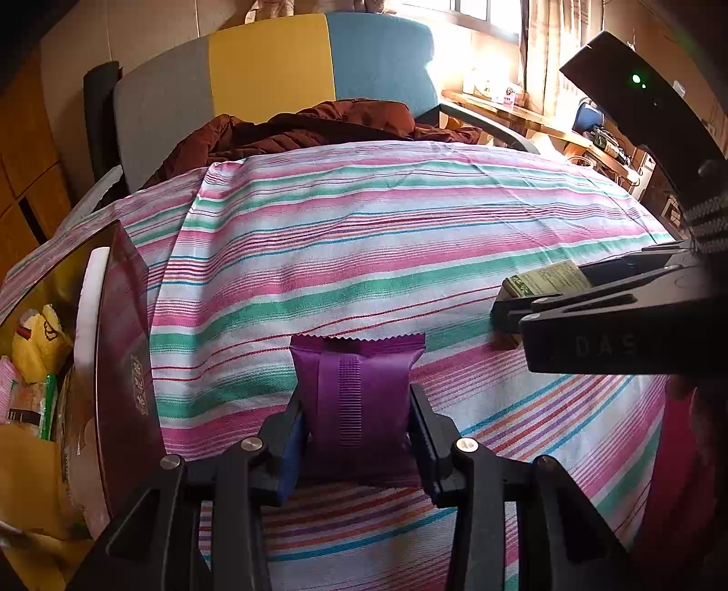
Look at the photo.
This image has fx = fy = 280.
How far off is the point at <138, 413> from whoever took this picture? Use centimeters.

9.5 centimeters.

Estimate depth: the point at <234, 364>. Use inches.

5.3 inches.

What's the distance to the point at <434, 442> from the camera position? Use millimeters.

75 millimeters.

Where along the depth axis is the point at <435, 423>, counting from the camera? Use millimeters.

85 millimeters.

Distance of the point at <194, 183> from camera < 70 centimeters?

Yes.

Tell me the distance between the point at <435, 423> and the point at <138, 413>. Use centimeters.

12.8 centimeters.

